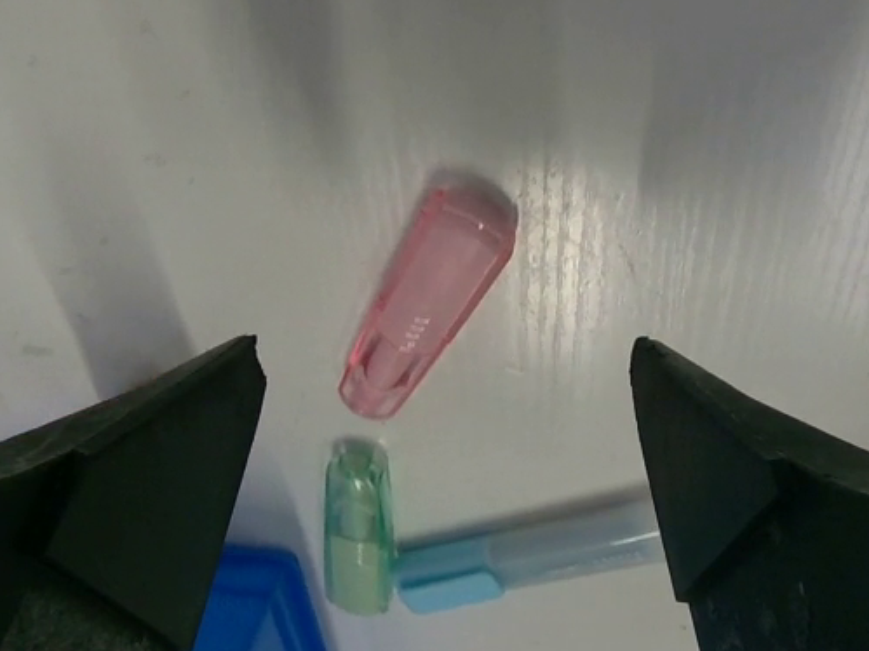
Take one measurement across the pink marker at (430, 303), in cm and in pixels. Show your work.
Actual span: about 2.5 cm
Endpoints: (386, 279), (464, 321)
Span in the image = sqrt((464 - 386)^2 + (321 - 279)^2) = 89 px
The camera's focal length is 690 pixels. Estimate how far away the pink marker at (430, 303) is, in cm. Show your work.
Distance from the camera = focal length * actual span / span in the image = 690 * 2.5 / 89 = 19.4 cm
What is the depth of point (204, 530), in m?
0.118
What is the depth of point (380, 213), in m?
0.192
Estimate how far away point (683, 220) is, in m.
0.179
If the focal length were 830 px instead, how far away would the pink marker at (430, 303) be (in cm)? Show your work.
Distance from the camera = focal length * actual span / span in the image = 830 * 2.5 / 89 = 23.3 cm
